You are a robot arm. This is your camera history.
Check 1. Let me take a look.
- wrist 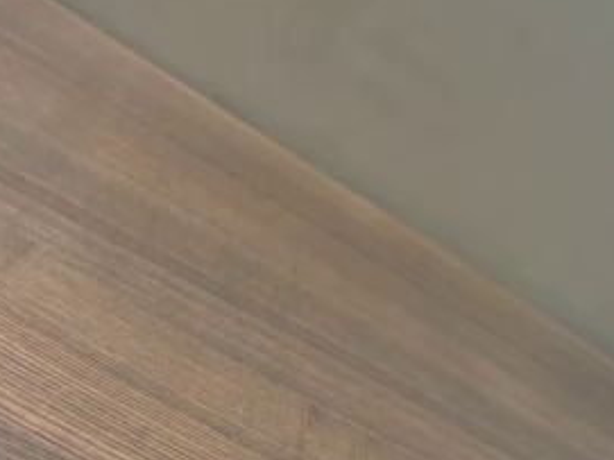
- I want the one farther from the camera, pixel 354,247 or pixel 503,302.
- Pixel 503,302 sits farther back.
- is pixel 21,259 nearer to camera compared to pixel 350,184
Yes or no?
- yes
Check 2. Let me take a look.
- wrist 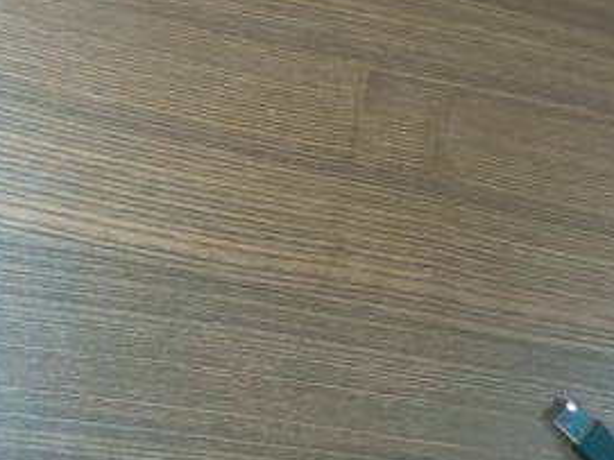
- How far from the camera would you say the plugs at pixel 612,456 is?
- 288 mm.
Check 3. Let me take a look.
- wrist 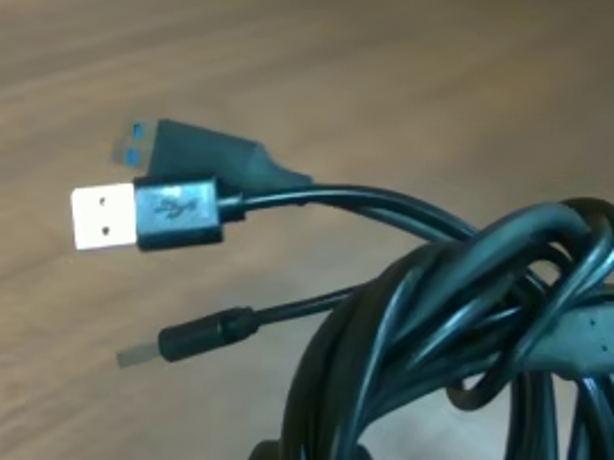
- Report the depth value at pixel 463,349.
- Close to 123 mm.
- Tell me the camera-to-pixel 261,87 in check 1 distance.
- It's 622 mm away.
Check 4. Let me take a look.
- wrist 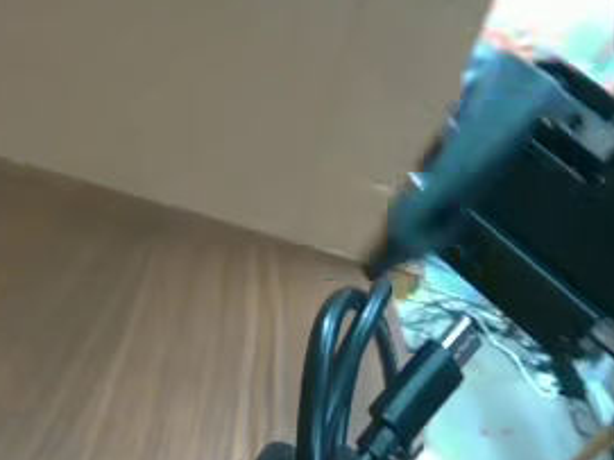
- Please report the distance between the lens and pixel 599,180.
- It's about 201 mm away.
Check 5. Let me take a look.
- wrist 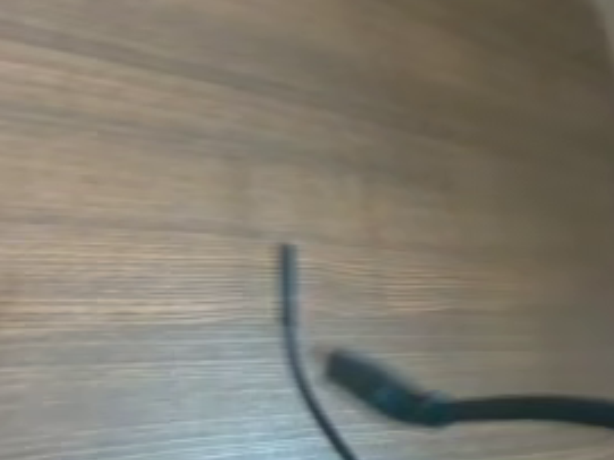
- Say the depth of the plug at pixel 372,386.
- That's 458 mm.
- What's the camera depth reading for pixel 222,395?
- Approximately 392 mm.
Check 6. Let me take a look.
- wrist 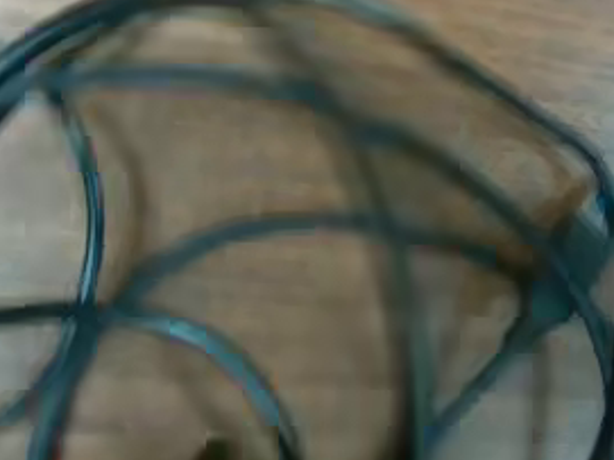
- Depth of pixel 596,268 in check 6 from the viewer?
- Its depth is about 191 mm.
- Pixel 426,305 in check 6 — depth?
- Depth: 184 mm.
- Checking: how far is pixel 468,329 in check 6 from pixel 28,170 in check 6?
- Roughly 112 mm.
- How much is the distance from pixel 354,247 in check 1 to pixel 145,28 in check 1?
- About 252 mm apart.
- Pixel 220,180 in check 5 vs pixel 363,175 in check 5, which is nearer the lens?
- Pixel 220,180 in check 5 sits closer.
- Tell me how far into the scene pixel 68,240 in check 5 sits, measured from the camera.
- Roughly 367 mm from the viewpoint.
